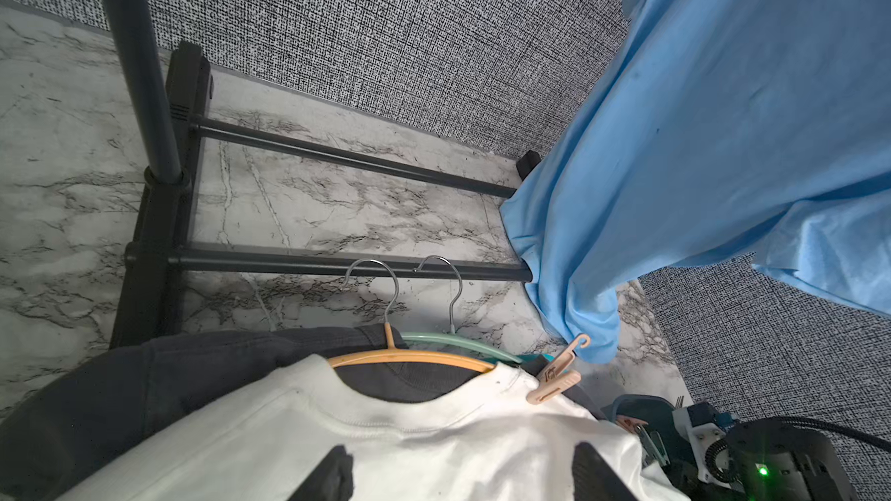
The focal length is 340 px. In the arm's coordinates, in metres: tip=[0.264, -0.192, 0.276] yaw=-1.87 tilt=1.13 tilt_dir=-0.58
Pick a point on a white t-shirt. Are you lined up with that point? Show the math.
White t-shirt: pixel (431, 485)
Going straight down, the gripper lands at: (300, 493)
Error right in the image: about 0.062 m
Error up in the image: about 0.002 m
Image right, in the arm's axes = (cos(yaw), sin(yaw)) = (cos(-1.87), sin(-1.87)) = (-0.295, -0.956)
Image up, in the arm's axes = (-sin(yaw), cos(yaw)) = (0.956, -0.295)
Move = error right * image right + error up * image up = 0.062 * (-0.295, -0.956) + 0.002 * (0.956, -0.295) = (-0.016, -0.060) m
Goal = tip + move = (0.264, -0.192) + (-0.016, -0.060) = (0.248, -0.252) m
Distance to move = sqrt((-0.016)^2 + (-0.060)^2) = 0.062 m
Lined up (within 0.02 m)? 0.062 >= 0.02, so no
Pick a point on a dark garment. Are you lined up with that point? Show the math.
Dark garment: pixel (119, 390)
Going straight down, the gripper lands at: (300, 493)
Error right in the image: about -0.114 m
Error up in the image: about 0.037 m
Image right, in the arm's axes = (cos(yaw), sin(yaw)) = (cos(-1.87), sin(-1.87)) = (-0.295, -0.956)
Image up, in the arm's axes = (-sin(yaw), cos(yaw)) = (0.956, -0.295)
Move = error right * image right + error up * image up = -0.114 * (-0.295, -0.956) + 0.037 * (0.956, -0.295) = (0.069, 0.098) m
Goal = tip + move = (0.264, -0.192) + (0.069, 0.098) = (0.333, -0.094) m
Distance to move = sqrt(0.069^2 + 0.098^2) = 0.120 m
Lined up (within 0.02 m)? 0.120 >= 0.02, so no
